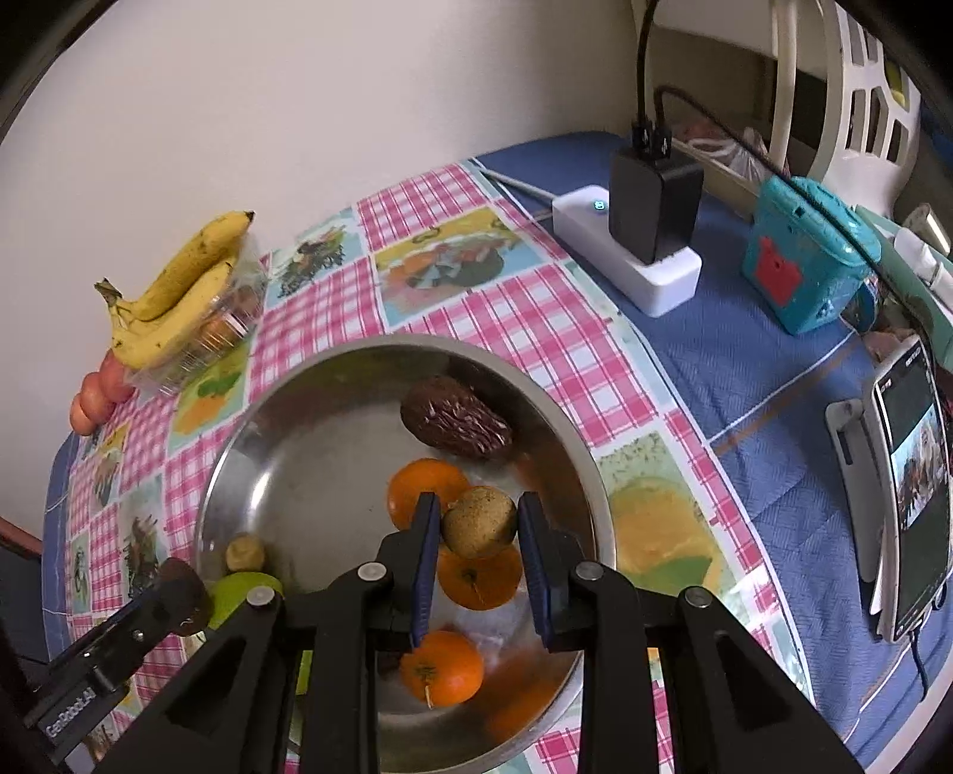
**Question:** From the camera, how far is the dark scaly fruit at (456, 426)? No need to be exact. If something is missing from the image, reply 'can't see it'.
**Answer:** ~7 inches

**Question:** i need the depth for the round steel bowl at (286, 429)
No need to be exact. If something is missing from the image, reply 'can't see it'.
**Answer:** ~8 inches

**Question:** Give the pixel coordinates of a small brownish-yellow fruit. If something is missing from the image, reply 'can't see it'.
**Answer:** (480, 521)

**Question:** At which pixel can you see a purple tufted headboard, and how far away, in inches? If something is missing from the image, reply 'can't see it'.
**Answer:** can't see it

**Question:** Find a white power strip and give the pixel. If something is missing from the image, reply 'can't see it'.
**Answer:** (626, 256)

